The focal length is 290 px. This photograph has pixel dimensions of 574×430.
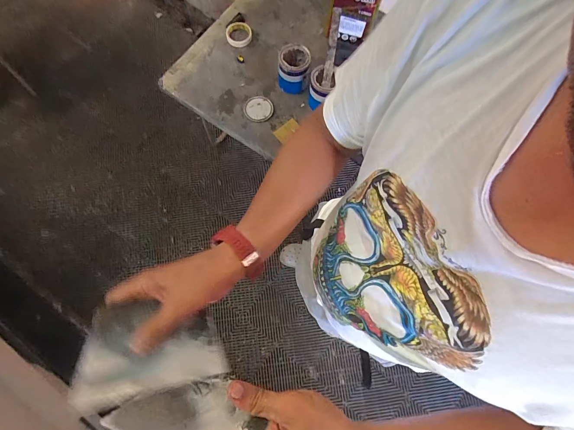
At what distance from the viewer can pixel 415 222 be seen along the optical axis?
0.863 ft

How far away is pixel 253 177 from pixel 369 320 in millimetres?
1362

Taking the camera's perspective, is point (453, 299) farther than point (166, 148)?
No

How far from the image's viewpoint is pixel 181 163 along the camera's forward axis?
1.57 meters

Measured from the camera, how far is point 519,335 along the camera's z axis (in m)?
0.21

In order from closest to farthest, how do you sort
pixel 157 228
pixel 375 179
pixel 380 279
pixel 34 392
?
pixel 375 179, pixel 380 279, pixel 34 392, pixel 157 228

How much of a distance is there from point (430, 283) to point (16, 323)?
1.78m

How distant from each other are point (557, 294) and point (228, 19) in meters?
1.25

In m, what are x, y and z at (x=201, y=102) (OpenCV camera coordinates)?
(-0.293, -0.383, 1.005)

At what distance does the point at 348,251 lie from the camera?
39.3 cm

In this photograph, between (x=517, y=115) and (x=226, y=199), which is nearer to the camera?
(x=517, y=115)

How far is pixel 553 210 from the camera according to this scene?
0.586 ft

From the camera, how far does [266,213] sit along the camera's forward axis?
0.36 meters

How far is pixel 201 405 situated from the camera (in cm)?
28.8

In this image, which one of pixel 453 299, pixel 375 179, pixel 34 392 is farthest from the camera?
pixel 34 392

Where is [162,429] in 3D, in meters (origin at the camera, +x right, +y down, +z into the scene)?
(-0.111, 0.191, 0.262)

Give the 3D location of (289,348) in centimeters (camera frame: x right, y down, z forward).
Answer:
(1.3, 63.6, 140.4)

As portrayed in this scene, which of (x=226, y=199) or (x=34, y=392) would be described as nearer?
(x=34, y=392)

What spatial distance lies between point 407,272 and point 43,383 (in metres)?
1.26

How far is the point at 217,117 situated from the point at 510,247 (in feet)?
3.26

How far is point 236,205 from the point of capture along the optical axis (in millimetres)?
1582

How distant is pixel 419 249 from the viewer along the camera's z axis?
0.891ft

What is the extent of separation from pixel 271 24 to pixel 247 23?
0.313 feet
